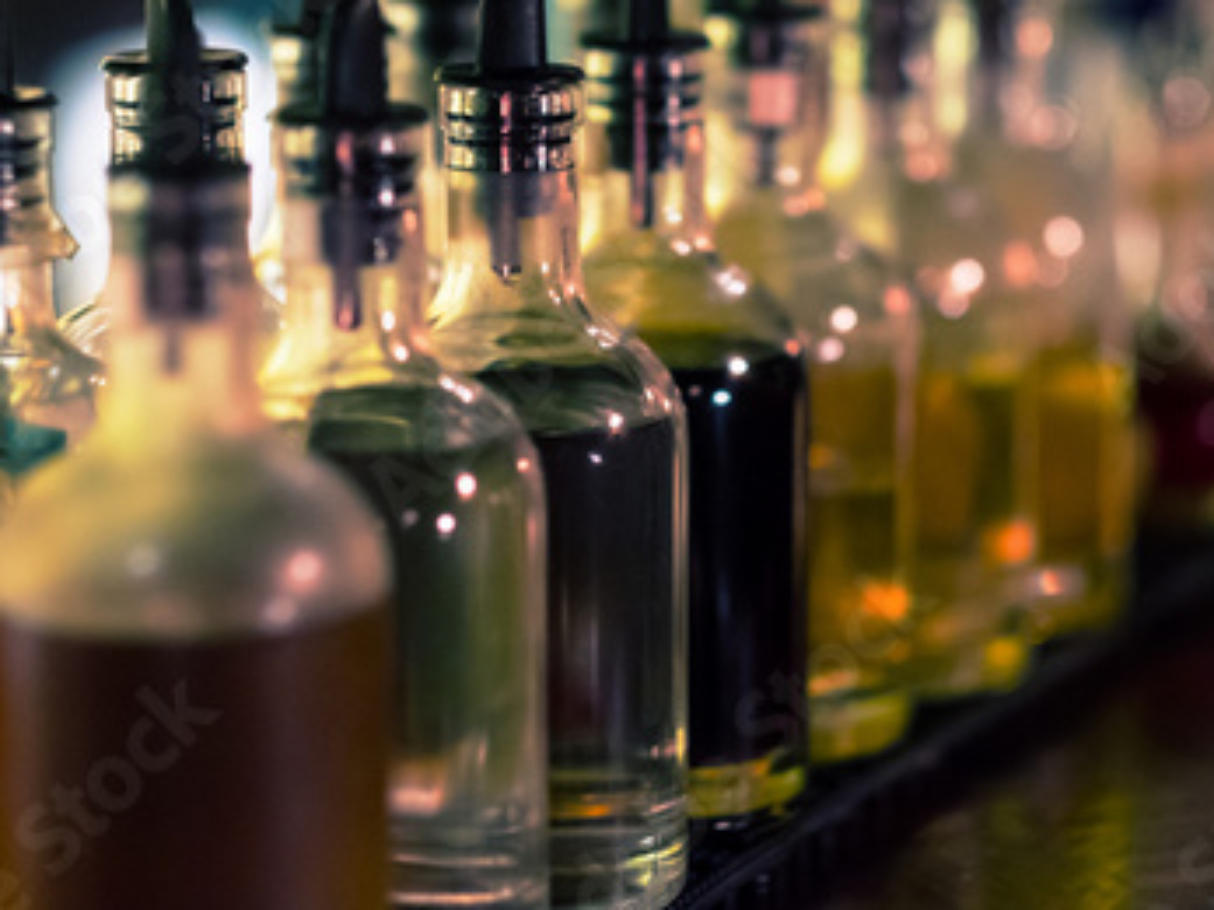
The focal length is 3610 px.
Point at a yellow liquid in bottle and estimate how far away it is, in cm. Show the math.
Position in the image: (858, 565)
Edge pixels: (858, 365), (862, 754)
Size in pixels = √((862 - 858)² + (754 - 365)²) = 389 px
Real size ≈ 11.4 cm
Depth = focal length · real size / size in pixels = 3610 · 11.4 / 389 = 105.8 cm
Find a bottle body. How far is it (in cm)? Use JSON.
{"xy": [1040, 281], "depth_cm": 118.1}
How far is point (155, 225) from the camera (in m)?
0.759
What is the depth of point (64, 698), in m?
0.760
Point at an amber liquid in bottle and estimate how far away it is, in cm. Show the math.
Position in the image: (197, 768)
Edge pixels: (12, 764), (383, 771)
Size in pixels = √((383 - 12)² + (771 - 764)²) = 371 px
Real size ≈ 7.8 cm
Depth = focal length · real size / size in pixels = 3610 · 7.8 / 371 = 75.9 cm
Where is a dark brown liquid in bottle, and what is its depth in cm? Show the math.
Position in the image: (746, 558)
Edge pixels: (746, 358), (746, 761)
Size in pixels = 761 - 358 = 403 px
Real size ≈ 10.7 cm
Depth = focal length · real size / size in pixels = 3610 · 10.7 / 403 = 95.8 cm
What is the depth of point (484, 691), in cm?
83.5
